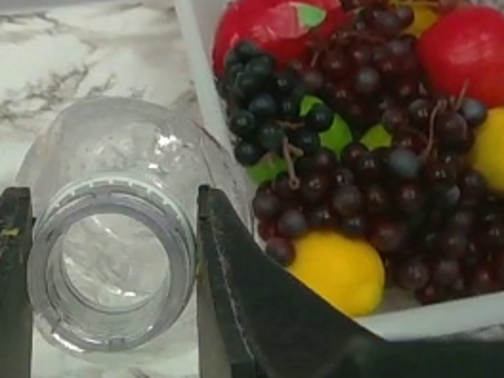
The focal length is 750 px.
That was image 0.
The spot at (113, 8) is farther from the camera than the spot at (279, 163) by 0.176 metres.
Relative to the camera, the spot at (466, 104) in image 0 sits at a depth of 0.531 metres.
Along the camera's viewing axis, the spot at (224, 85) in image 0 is 0.541 metres out.
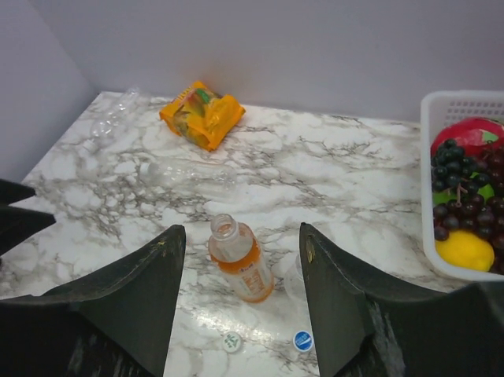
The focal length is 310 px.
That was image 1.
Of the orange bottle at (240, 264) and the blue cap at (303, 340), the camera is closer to the orange bottle.
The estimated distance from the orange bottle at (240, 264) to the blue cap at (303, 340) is 0.176 metres.
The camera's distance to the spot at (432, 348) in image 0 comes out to 0.041 metres.
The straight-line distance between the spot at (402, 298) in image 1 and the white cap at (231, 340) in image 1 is 0.465 metres.
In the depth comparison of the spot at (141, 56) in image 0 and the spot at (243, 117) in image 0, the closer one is the spot at (243, 117) in image 0.
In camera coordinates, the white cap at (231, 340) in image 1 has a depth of 0.471 metres.
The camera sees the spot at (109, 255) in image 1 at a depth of 0.597 metres.
